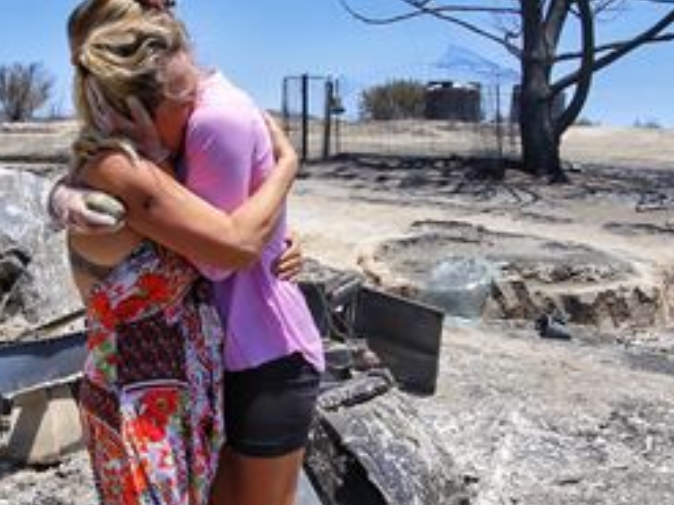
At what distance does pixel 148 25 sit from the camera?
1818 millimetres

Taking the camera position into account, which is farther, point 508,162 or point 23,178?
point 508,162

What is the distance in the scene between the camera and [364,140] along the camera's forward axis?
778 inches

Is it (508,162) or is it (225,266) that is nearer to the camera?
(225,266)

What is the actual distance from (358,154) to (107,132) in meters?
15.5

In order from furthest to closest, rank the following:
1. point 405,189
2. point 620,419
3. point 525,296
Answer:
point 405,189
point 525,296
point 620,419

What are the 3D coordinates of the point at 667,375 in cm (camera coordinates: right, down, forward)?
(193, 75, 623)

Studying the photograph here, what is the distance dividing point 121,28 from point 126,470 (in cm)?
84

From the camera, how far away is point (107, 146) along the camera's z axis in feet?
5.94

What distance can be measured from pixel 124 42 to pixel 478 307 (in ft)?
20.0

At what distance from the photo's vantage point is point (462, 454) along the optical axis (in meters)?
4.49

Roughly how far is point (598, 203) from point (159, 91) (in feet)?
35.6

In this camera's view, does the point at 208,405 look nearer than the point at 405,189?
Yes

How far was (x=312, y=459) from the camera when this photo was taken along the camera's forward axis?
329cm

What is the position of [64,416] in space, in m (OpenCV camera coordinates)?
(-1.18, 0.71, 4.14)

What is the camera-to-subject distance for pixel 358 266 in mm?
8207

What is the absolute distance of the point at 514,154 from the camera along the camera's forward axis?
57.1 ft

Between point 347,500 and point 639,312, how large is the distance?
5061 millimetres

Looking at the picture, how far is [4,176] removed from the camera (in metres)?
6.54

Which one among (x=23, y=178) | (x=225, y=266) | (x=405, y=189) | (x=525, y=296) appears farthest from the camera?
(x=405, y=189)

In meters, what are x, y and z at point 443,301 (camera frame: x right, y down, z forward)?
(0.77, 0.38, 7.64)

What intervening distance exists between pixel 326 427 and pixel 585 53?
12584 millimetres

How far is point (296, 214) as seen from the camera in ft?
33.4
